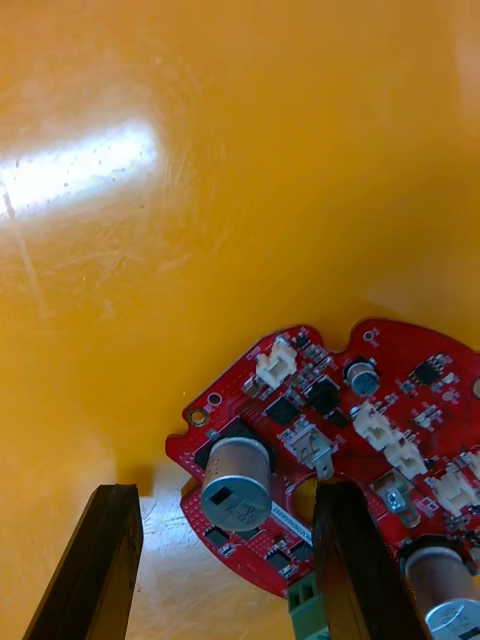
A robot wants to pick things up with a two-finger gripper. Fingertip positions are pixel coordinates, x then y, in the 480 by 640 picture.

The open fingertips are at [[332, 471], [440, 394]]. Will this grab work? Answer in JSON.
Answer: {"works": true}

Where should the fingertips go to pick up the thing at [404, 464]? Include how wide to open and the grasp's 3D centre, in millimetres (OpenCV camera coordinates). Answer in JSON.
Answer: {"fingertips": [[341, 470], [435, 401]], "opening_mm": 28, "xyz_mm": [38, 31, 95]}

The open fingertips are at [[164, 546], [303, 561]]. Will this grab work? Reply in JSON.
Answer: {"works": false, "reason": "misses"}

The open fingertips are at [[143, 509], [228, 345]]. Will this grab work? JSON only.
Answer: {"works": false, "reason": "slips"}

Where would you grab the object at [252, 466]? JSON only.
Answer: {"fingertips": [[164, 459], [316, 473]]}

